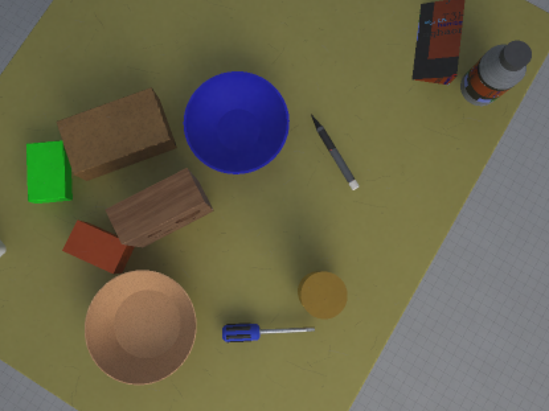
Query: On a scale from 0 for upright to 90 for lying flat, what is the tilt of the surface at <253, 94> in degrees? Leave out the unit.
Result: 47
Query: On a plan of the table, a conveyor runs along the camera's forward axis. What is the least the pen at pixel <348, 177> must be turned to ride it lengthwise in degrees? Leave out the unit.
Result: 30
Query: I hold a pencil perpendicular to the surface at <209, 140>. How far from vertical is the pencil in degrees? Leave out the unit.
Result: 37
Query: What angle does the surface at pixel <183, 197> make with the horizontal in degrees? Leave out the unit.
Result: 0
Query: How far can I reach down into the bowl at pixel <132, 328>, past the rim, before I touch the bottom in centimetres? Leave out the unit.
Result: 3.3
